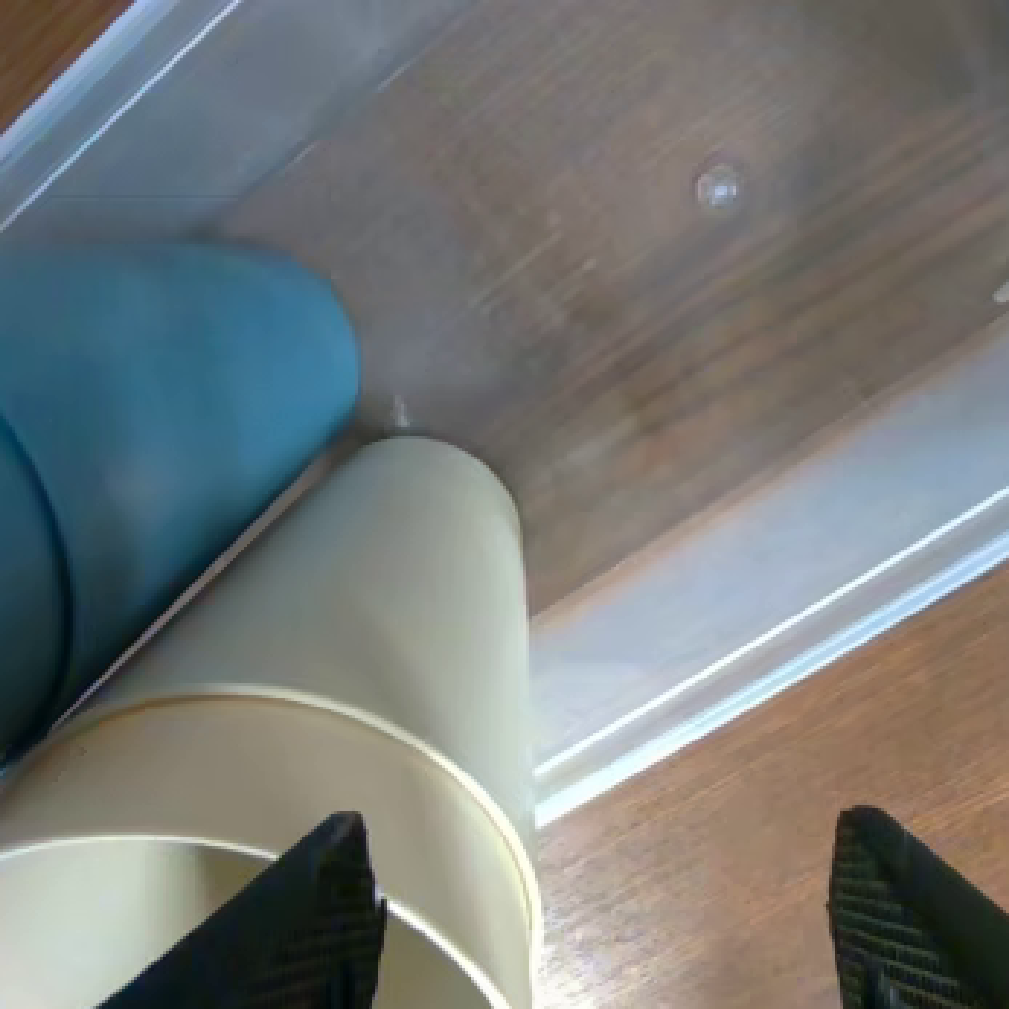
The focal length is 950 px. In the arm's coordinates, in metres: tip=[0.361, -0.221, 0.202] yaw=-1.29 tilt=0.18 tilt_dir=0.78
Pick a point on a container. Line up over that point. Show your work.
Container: pixel (821, 274)
Spot straight below the gripper: (670, 436)
Error right in the picture ≈ 0.044 m
Error up in the picture ≈ 0.050 m
Picture right, in the arm's axes = (cos(yaw), sin(yaw)) = (cos(-1.29), sin(-1.29)) = (0.277, -0.961)
Picture up, in the arm's axes = (-sin(yaw), cos(yaw)) = (0.961, 0.277)
Move = error right × picture right + error up × picture up = 0.044 × (0.277, -0.961) + 0.050 × (0.961, 0.277) = (0.060, -0.028) m
New position = tip + move = (0.361, -0.221) + (0.060, -0.028) = (0.421, -0.249) m
Distance to move = √(0.060² + (-0.028)²) = 0.066 m
Already lined up (within 0.02 m)? 0.066 ≥ 0.02, so no
